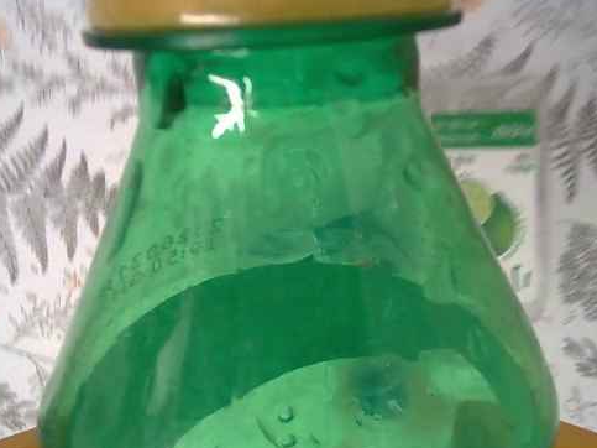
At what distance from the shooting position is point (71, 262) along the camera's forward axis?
284 millimetres

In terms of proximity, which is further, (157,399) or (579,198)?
(579,198)

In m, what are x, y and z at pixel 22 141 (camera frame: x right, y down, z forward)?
(-0.158, -0.047, 0.282)

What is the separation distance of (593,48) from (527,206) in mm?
108

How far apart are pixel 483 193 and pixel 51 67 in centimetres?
24.5

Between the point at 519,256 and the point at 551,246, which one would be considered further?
the point at 551,246

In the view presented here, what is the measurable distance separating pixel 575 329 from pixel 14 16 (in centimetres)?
36.6

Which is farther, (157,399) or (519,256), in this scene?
(519,256)

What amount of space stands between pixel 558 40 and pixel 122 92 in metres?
0.244

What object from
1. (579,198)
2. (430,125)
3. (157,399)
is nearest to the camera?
(157,399)

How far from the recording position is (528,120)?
0.230 meters

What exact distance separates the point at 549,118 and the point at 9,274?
1.060 ft

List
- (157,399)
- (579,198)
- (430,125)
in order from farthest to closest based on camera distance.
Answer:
(579,198), (430,125), (157,399)

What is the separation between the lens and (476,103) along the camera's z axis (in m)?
0.272

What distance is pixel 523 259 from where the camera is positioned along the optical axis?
234 millimetres

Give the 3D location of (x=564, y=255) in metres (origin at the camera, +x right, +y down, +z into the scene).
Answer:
(0.152, 0.018, 0.274)

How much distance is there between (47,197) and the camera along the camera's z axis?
0.283 m

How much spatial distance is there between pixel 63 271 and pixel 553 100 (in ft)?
0.970

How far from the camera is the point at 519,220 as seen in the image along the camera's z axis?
0.233 m

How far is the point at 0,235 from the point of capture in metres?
0.285

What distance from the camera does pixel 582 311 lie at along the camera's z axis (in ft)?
0.902

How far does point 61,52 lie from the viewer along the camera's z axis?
0.917ft

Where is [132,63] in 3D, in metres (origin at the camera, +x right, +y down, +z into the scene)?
(-0.093, -0.090, 0.278)
